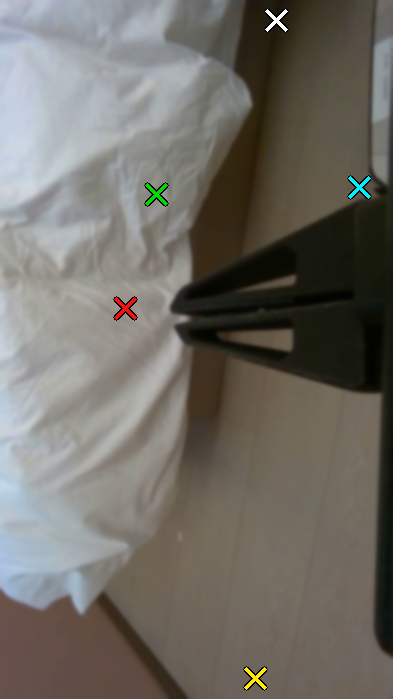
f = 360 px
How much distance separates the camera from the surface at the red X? 56.6 centimeters
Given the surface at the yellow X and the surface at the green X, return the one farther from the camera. the surface at the yellow X
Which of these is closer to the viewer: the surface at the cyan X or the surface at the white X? the surface at the cyan X
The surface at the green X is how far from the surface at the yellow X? 116.8 centimeters
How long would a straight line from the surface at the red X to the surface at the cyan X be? 54.6 centimeters
